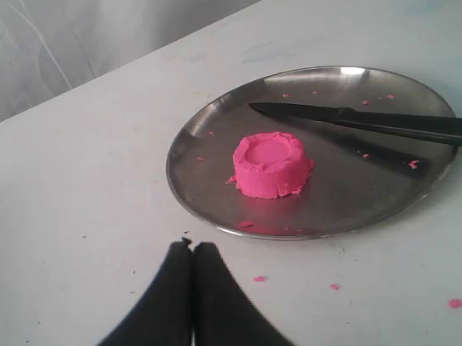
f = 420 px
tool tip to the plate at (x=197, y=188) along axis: 26cm.
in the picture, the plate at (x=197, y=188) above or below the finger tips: Above.
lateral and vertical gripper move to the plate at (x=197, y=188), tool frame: 1cm right / 9cm down.
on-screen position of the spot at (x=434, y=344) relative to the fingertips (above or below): Below.
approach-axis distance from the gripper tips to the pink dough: 23cm.
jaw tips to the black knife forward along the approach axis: 26cm.
